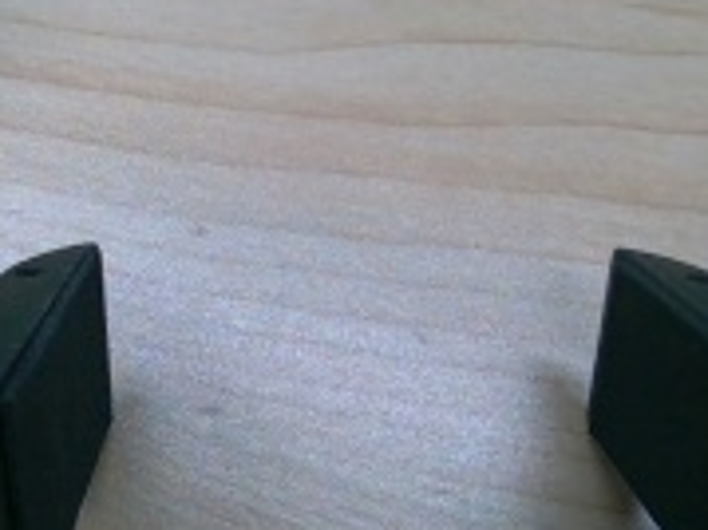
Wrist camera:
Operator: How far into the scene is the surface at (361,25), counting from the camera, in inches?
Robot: Estimated at 5.5 inches.
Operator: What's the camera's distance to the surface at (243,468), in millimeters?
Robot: Around 102 millimeters.
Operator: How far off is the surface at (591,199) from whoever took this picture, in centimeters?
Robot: Looks like 12.6 centimeters.
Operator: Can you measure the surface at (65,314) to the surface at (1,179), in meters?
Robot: It's about 0.052 meters.
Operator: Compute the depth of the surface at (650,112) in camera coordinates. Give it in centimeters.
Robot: I'd estimate 13.5 centimeters.
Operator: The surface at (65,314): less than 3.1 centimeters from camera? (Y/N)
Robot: N
